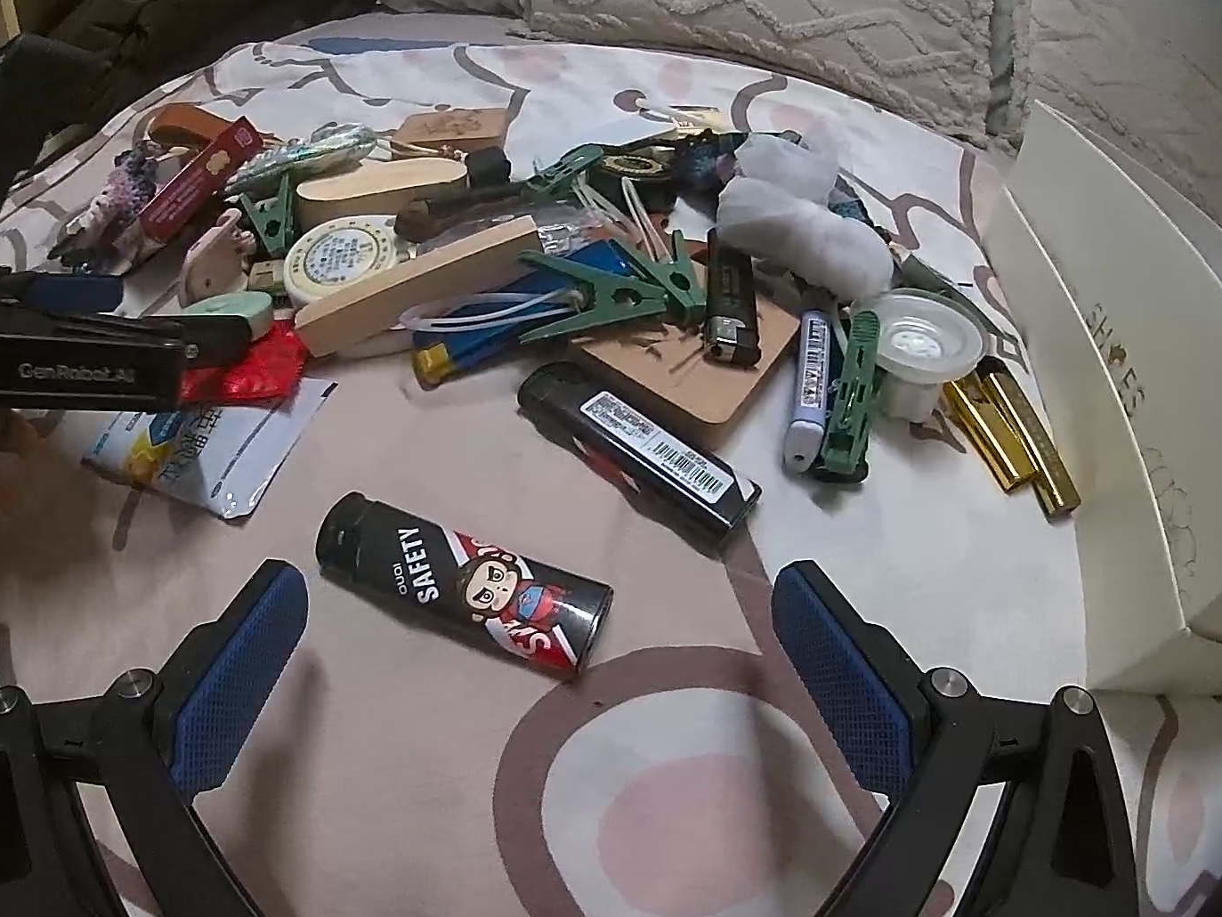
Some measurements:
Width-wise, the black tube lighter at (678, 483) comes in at 2.2cm.
